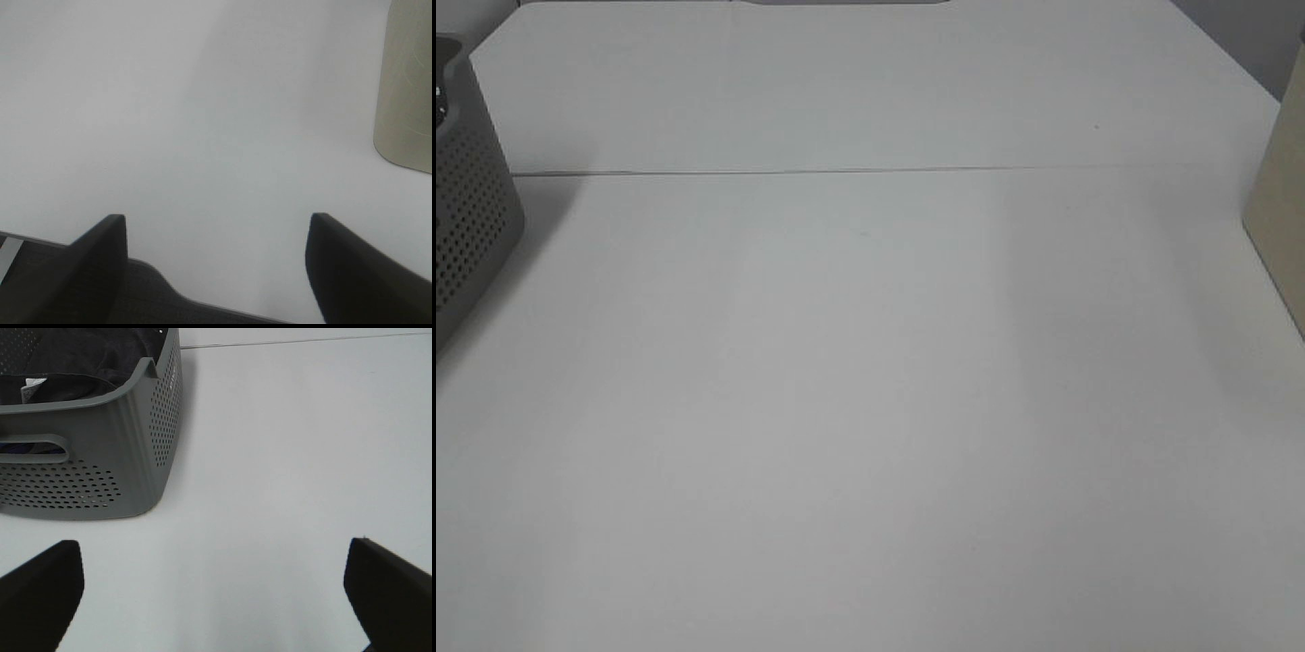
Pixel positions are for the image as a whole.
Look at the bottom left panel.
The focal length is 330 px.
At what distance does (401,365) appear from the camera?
628mm

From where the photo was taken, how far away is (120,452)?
32.9 cm

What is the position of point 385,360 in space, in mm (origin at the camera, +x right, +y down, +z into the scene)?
(324, -217, 638)

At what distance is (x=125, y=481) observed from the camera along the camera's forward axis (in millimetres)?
362

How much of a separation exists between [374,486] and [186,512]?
251 mm

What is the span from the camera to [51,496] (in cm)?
37.4

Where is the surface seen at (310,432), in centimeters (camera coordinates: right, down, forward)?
(14.8, -6.5, 51.4)

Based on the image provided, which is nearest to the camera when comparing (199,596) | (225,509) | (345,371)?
(199,596)

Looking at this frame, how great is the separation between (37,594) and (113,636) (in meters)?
0.277

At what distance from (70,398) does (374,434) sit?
0.431m

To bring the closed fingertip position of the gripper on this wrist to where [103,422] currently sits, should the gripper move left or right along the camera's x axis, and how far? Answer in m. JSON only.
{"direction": "left", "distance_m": 0.098}

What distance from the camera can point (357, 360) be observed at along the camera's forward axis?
64.0 cm

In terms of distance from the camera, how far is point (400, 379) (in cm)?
59.9

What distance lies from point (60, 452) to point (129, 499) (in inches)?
3.64

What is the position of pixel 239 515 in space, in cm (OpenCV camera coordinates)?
(3.1, 5.1, 42.0)

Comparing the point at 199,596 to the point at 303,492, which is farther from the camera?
the point at 303,492

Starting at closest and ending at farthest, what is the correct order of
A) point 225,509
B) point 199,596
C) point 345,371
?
point 199,596, point 225,509, point 345,371

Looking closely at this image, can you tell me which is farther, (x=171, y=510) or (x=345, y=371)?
(x=345, y=371)

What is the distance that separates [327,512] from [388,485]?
0.097 m

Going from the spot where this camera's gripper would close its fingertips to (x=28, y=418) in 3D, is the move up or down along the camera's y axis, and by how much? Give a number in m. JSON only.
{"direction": "up", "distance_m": 0.080}

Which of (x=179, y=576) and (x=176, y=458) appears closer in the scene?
(x=179, y=576)

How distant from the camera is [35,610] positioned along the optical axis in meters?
0.091

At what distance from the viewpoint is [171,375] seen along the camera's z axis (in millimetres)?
421

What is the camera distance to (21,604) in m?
0.085

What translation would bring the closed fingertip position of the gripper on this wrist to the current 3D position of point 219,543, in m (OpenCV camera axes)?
(0.005, 0.049, 0.274)

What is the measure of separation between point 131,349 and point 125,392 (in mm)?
292

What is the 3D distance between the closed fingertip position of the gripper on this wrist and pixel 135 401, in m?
0.217
